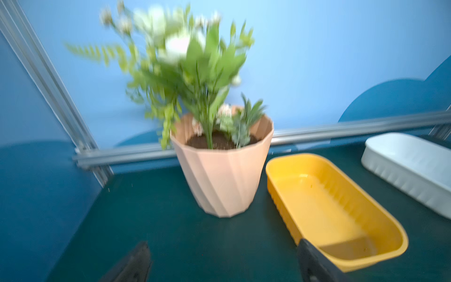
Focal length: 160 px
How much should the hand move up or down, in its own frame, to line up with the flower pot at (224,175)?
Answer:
68 millimeters down
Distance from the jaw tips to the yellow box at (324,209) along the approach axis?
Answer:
184 millimeters
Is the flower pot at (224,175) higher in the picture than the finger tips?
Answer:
yes
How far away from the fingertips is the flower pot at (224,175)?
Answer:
166 millimeters
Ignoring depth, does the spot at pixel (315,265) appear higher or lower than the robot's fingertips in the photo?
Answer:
lower
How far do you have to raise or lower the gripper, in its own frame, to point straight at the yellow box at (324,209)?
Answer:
175 millimeters down
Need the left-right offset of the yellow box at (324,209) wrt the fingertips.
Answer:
218 millimeters to the right
